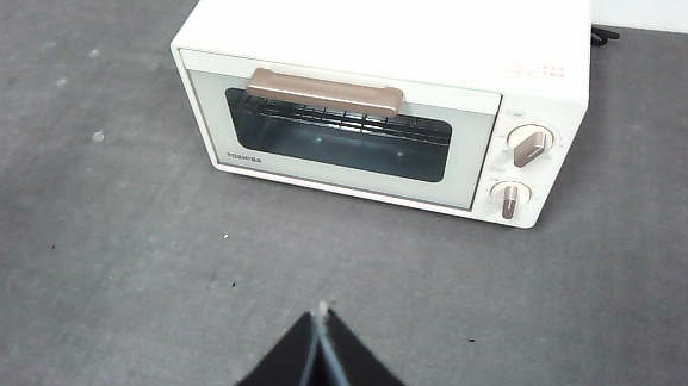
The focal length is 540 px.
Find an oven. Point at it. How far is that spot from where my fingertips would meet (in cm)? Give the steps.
Where the fingertips would meet: at (322, 323), depth: about 13.4 cm
Oven: at (397, 89), depth: about 45.3 cm
Ahead = object depth - fingertip depth = 45.3 - 13.4 = 31.9 cm
Right of the fingertips: about 6.3 cm
Down from the fingertips: about -13.6 cm
Total distance = sqrt(ahead^2 + right^2 + down^2) = sqrt(31.9^2 + 6.3^2 + (-13.6)^2) = 35.2 cm
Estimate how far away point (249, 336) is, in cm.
53.3
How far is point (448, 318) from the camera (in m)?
0.536
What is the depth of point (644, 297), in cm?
54.1
